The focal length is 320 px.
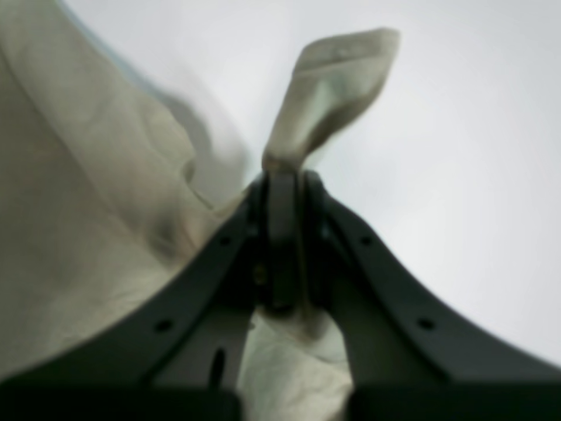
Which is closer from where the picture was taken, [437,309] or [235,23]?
[437,309]

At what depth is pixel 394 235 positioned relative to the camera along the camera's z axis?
0.809 feet

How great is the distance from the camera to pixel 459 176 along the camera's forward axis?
0.27 m

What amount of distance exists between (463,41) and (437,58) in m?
0.04

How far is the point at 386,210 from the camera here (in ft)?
0.82

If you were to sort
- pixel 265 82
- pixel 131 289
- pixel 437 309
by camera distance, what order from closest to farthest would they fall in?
pixel 437 309
pixel 131 289
pixel 265 82

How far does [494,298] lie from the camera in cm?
25.4

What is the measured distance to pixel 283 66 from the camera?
0.25 meters

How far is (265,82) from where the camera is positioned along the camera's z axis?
0.25 meters

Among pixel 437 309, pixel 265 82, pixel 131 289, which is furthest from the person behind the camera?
pixel 265 82

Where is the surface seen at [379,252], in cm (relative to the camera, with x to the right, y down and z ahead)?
(2.4, 1.0, 7.8)

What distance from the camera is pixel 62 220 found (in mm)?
178

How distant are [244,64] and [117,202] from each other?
14.0 cm

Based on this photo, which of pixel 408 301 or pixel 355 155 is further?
pixel 355 155

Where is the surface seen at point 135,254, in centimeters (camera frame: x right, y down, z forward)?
(-8.1, 2.5, 18.2)

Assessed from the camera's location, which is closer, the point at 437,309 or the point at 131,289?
the point at 437,309

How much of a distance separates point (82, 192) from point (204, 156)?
0.08 metres

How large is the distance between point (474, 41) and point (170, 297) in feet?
1.16

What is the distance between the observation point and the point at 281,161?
0.12 m

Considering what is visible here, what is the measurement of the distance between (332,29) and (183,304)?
269 mm

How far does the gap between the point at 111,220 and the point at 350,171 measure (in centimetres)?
16.7

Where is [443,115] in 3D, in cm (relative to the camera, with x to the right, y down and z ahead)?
(14.3, -8.3, 27.3)

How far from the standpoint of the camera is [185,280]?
72mm
